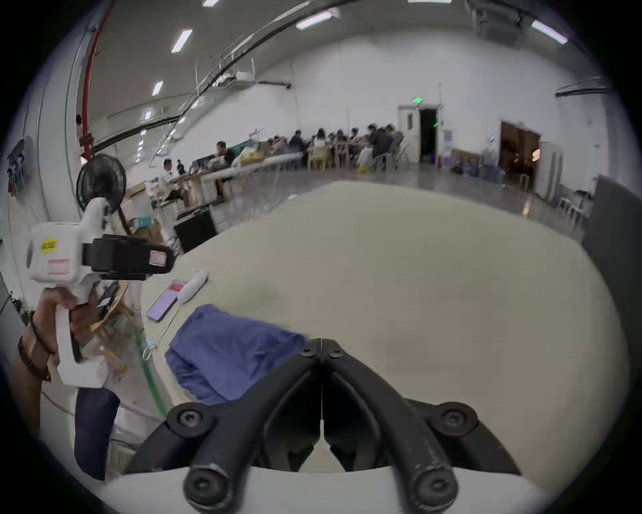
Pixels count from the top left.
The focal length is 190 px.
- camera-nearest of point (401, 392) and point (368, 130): Point (401, 392).
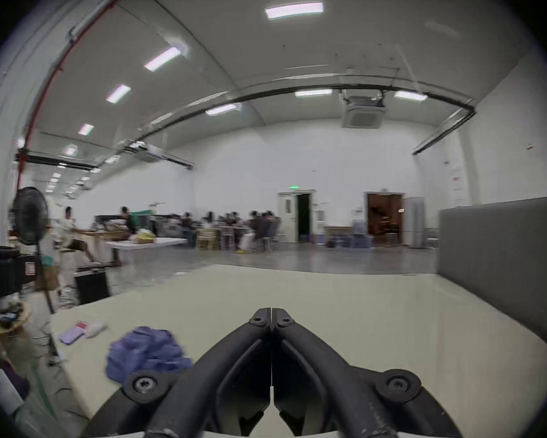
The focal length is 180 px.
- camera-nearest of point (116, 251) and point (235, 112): Point (116, 251).
